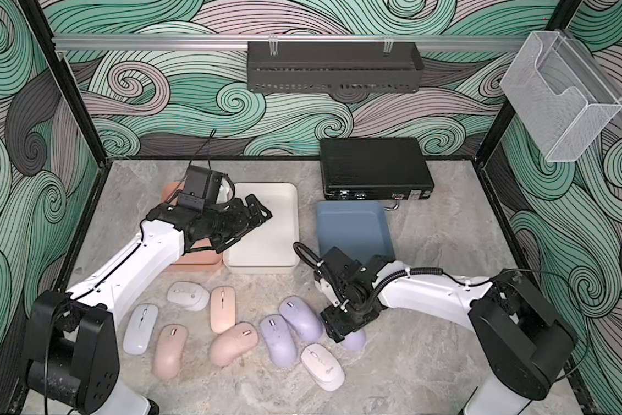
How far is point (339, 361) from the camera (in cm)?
83.5
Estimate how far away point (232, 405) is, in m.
0.794
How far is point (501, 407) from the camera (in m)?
0.565
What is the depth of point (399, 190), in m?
1.109
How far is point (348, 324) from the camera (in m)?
0.795
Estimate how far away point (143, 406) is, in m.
0.637
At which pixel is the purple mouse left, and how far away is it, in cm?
(282, 349), 84.3 cm
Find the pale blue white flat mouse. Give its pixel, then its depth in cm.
(136, 338), 87.1 cm
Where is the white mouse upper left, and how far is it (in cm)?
(191, 296), 91.4 cm
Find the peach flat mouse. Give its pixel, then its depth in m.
(222, 298), 0.920 m
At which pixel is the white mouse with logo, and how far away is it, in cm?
(320, 363), 82.1 cm
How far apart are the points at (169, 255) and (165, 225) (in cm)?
4.5
